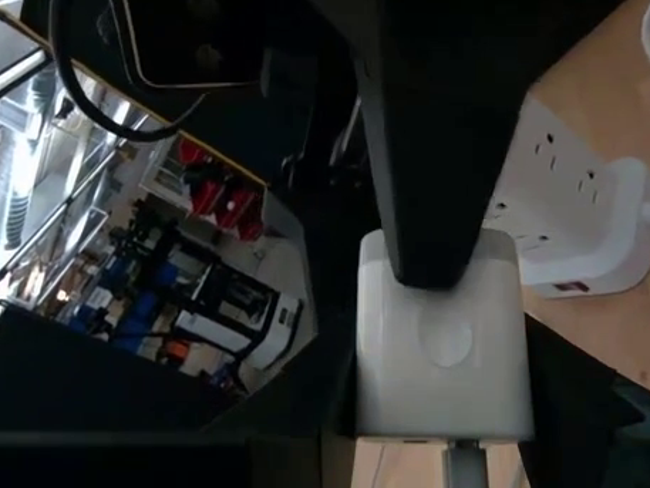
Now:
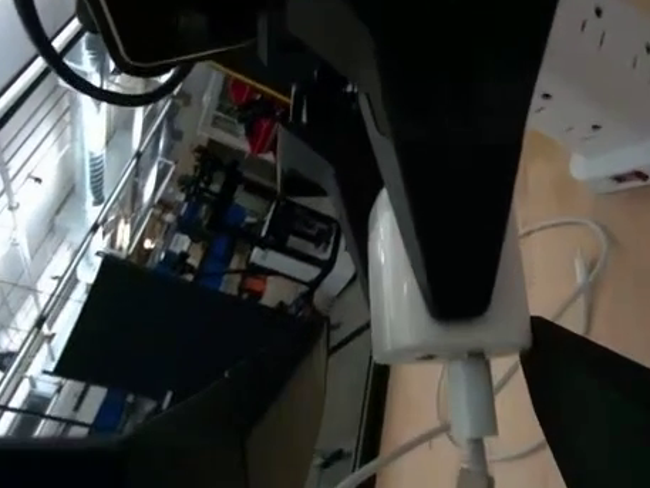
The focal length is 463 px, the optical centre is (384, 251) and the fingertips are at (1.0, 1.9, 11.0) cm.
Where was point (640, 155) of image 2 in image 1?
[581, 268]
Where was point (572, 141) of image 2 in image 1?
[522, 248]
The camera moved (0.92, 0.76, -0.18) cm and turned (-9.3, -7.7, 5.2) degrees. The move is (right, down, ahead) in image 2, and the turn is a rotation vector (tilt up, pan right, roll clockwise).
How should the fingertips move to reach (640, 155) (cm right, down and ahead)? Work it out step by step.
Match in image 1: (581, 268)
Lens distortion: small, but the point shifts too little to triangulate reliably
Estimated depth ~ 24.8 cm
Right of the camera ~ 13.9 cm
Down from the camera ~ -5.2 cm
From the fingertips = (right, down, depth) - fingertips = (13.9, -5.2, 24.8) - (1.0, 1.9, 11.0) = (12.9, -7.1, 13.8) cm
If I closed now, would that point be between the fingertips? no
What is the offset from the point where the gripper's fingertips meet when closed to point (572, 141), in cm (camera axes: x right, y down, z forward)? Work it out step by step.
Match in image 1: (522, 248)
Lens distortion: small, but the point shifts too little to triangulate reliably
Estimated depth ~ 26.8 cm
Right of the camera = (x - centre x) * depth / focal length = (572 - 384) * 26.8 / 463 = 10.9 cm
Down from the camera = (y - centre y) * depth / focal length = (141 - 251) * 26.8 / 463 = -6.4 cm
From the fingertips = (right, down, depth) - fingertips = (10.9, -6.4, 26.8) - (1.0, 1.9, 11.0) = (9.9, -8.3, 15.8) cm
If I closed now, would that point be between the fingertips? no
